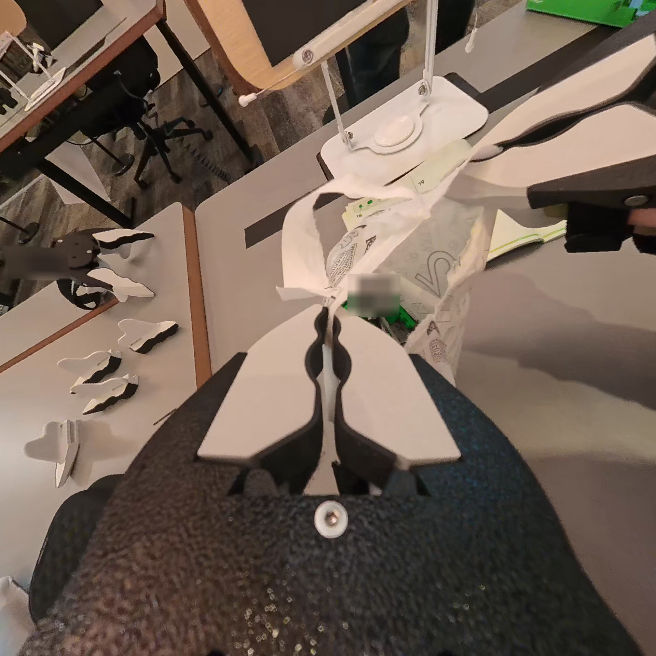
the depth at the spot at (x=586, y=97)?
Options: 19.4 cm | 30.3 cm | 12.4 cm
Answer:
12.4 cm
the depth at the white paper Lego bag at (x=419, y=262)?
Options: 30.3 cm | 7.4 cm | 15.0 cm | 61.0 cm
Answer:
15.0 cm
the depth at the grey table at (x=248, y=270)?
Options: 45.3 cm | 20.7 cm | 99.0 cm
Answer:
45.3 cm
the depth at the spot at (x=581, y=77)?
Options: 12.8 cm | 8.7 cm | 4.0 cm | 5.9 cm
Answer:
12.8 cm
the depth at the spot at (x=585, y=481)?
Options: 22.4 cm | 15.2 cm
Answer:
22.4 cm
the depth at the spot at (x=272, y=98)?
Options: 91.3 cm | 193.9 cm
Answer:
193.9 cm
